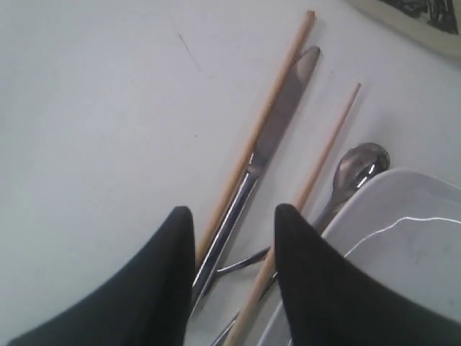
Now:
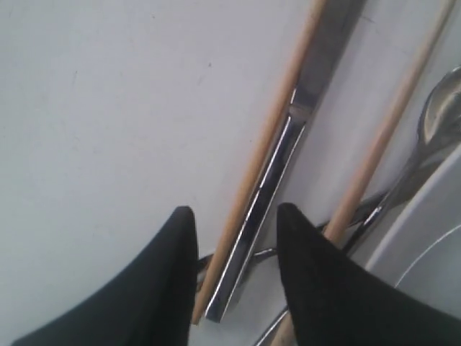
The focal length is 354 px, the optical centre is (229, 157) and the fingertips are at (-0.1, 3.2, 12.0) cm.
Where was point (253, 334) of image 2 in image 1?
[212, 335]
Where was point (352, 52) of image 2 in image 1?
[290, 133]
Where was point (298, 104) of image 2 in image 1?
[254, 164]
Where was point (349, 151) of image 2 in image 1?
[287, 198]
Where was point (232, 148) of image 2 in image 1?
[206, 193]
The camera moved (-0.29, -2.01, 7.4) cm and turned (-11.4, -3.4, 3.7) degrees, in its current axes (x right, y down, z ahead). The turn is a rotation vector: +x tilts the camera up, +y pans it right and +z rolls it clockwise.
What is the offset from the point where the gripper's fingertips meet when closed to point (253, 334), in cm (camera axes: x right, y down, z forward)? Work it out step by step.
In image 1: (212, 335)
Lens distortion: small
With the camera's turn undone = (212, 335) rotated by (11.4, 3.4, -3.7) degrees = (242, 254)
Disparity in y = 254 − 334 = -80 px
Pixels from centre = 254 − 157 = 97 px
Depth = (focal length × move down − pixels from centre × move ahead) ÷ disparity = (354 × (-2.01) − 97 × 7.4) ÷ (-80) = (-711.54 − 717.8) ÷ (-80) = -1429.34 ÷ (-80) = 17.9 cm
Right of the camera ≈ 1.2 cm
Down from the camera ≈ 8.8 cm
Offset = (right, down, depth) − fingertips = (1.2, 8.8, 17.9) − (-0.1, 3.2, 12.0) = (1.3, 5.6, 5.9) cm
Would the fingertips close on that exact spot? no
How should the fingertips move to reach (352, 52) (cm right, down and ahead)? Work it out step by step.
In image 1: (290, 133)
Lens distortion: small
With the camera's turn undone = (290, 133) rotated by (11.4, 3.4, -3.7) degrees = (310, 55)
Disparity in x = 310 − 352 = -42 px
Pixels from centre = 310 − 229 = 81 px
Depth = (focal length × move right − pixels from centre × move ahead) ÷ disparity = (354 × (-0.29) − 81 × 7.4) ÷ (-42) = (-102.66 − 599.4) ÷ (-42) = -702.06 ÷ (-42) = 16.7 cm
Right of the camera = (x − centre x) × depth ÷ focal length = (352 − 229) × 16.7 ÷ 354 = 5.8 cm
Down from the camera = (y − centre y) × depth ÷ focal length = (52 − 157) × 16.7 ÷ 354 = -5.0 cm
Offset = (right, down, depth) − fingertips = (5.8, -5.0, 16.7) − (-0.1, 3.2, 12.0) = (5.9, -8.2, 4.7) cm
Would the fingertips close on that exact spot? no
